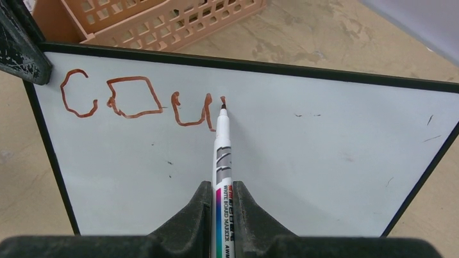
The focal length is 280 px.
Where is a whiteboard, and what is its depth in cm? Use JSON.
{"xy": [343, 136], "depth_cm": 20.6}
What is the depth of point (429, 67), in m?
0.437
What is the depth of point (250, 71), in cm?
17.5
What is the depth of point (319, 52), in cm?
41.9
